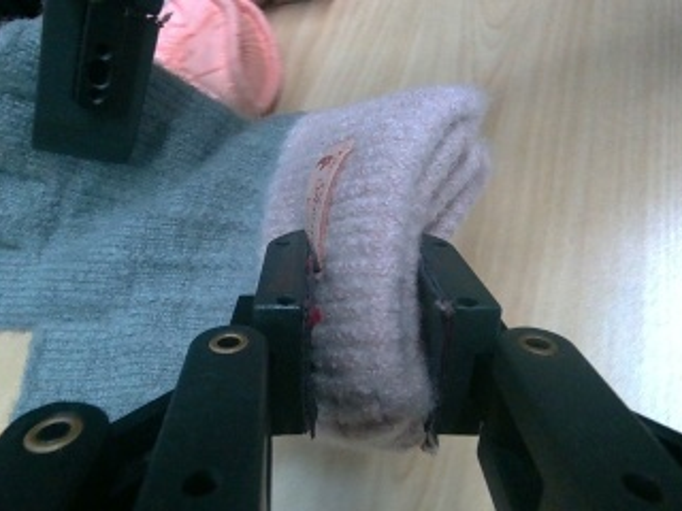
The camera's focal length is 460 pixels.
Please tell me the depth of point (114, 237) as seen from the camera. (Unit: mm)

Roughly 119 mm.

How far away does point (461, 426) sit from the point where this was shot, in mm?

Roughly 80 mm.

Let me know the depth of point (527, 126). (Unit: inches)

Roughly 8.7 in.

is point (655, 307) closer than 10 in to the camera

Yes.

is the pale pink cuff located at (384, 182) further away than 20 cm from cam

No.

